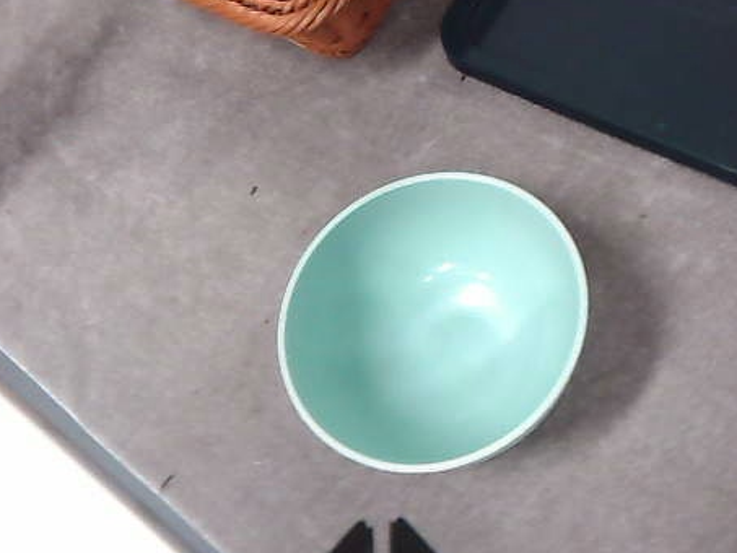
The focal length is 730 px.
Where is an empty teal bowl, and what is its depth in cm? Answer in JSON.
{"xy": [433, 321], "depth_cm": 33.1}
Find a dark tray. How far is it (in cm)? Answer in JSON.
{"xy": [690, 78], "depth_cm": 32.2}
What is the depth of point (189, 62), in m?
0.433
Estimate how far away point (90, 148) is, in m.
0.440
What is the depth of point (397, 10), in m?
0.392
